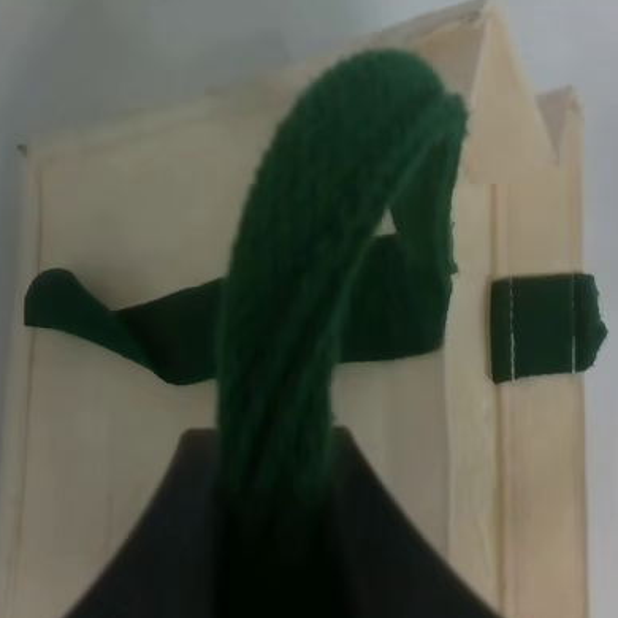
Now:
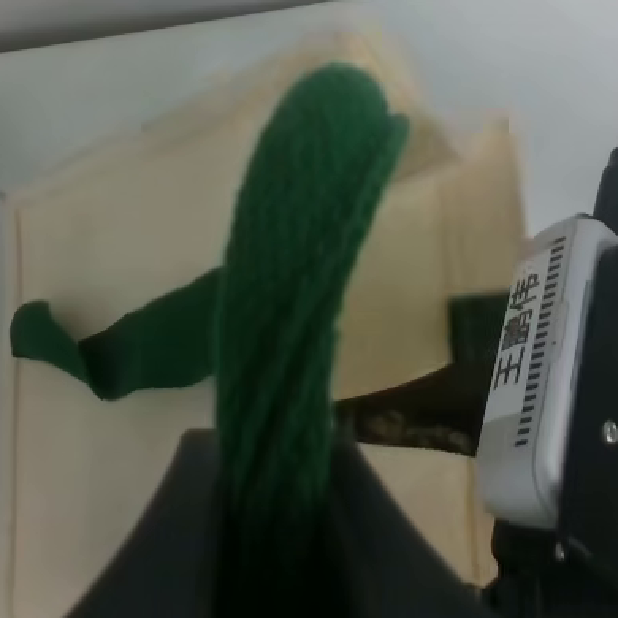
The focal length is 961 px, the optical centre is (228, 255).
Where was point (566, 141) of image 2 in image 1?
[588, 112]
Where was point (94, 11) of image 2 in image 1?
out of view
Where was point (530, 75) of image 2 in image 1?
[552, 38]
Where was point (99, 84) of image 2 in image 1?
[86, 31]
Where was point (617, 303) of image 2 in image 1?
moved
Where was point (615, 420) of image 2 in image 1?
moved
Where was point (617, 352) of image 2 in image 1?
moved
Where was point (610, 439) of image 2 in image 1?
moved
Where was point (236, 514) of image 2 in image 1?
on the gripper
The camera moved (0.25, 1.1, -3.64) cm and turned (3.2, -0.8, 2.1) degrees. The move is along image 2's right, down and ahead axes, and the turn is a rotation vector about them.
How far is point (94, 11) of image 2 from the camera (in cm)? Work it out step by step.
Match in image 1: out of view, so can't triangulate
Depth by eye ≈ 52.7 cm
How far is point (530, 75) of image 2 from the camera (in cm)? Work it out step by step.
Match in image 1: (552, 38)
Lens distortion: small
Without the rotation = (552, 38) rotated by (-3.2, 0.8, -2.1) degrees = (556, 81)
Parallax in x = 556 - 530 = 26 px
Pixels from centre = 556 - 228 = 328 px
Depth = (focal length · move right - pixels from centre · move ahead) / parallax = (961 · 0.25 - 328 · (-3.64)) / 26 = (240.25 - (-1193.92)) / 26 = 1434.17 / 26 = 55.2 cm
